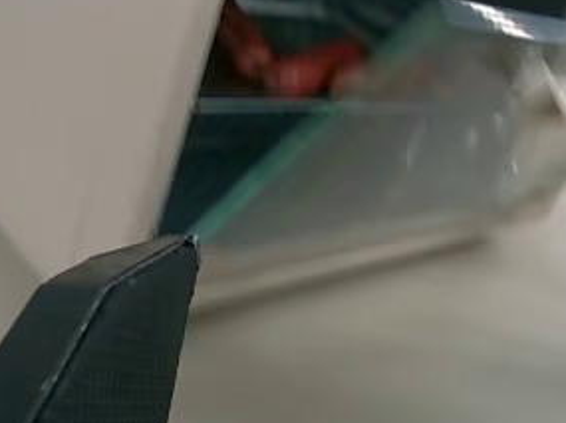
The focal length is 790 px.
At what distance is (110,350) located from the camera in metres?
0.075

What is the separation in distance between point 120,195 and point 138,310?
16.8 centimetres

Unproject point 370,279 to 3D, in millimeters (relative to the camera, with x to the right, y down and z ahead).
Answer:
(42, 32, 374)

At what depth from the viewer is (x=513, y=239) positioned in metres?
0.452

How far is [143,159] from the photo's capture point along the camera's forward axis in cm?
23.8

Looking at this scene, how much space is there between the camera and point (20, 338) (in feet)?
0.237

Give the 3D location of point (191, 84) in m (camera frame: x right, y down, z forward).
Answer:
(-0.025, -0.036, 0.229)

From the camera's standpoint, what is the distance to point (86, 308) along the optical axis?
75 millimetres

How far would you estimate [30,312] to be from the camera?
76mm

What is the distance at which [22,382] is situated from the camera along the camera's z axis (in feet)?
0.220

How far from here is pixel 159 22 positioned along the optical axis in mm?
224

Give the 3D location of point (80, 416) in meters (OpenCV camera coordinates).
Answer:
(-0.017, 0.017, 0.070)

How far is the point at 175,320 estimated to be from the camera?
0.317 ft
